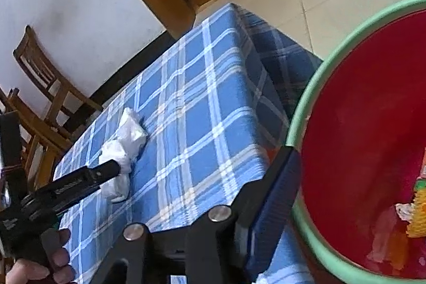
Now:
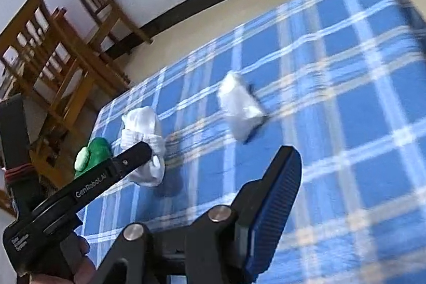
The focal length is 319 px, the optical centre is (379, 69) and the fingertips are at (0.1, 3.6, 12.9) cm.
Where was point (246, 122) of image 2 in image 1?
[133, 143]
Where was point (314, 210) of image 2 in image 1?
[168, 195]
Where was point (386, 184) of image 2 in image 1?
[205, 167]
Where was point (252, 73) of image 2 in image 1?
[144, 109]
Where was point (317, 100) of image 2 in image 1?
[175, 118]
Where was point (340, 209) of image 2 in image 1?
[181, 191]
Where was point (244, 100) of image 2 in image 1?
[132, 128]
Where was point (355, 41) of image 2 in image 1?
[203, 68]
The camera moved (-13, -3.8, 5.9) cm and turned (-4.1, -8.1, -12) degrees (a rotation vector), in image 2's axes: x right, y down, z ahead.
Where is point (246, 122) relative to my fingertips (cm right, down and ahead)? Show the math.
Same point in image 1: (133, 143)
Lens distortion: too large to triangulate
Estimated depth ≈ 25.3 cm
Right of the camera ≈ -11.3 cm
Down from the camera ≈ 4.5 cm
From the fingertips = (right, down, depth) - fingertips = (-11.3, 4.5, 25.3) - (0.1, 3.6, 12.9) = (-11.4, 0.9, 12.4) cm
Between the fingers? no
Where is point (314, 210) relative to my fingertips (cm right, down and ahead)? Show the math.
Same point in image 1: (168, 195)
Lens distortion: too large to triangulate
Estimated depth ≈ 20.0 cm
Right of the camera ≈ -4.4 cm
Down from the camera ≈ 9.6 cm
From the fingertips = (right, down, depth) - fingertips = (-4.4, 9.6, 20.0) - (0.1, 3.6, 12.9) = (-4.5, 6.0, 7.1) cm
Between the fingers? no
